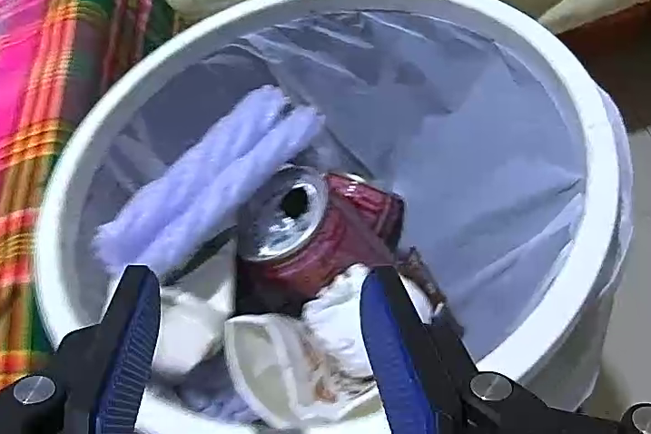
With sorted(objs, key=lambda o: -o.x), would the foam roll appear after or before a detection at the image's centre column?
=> after
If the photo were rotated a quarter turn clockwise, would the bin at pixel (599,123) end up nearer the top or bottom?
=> bottom
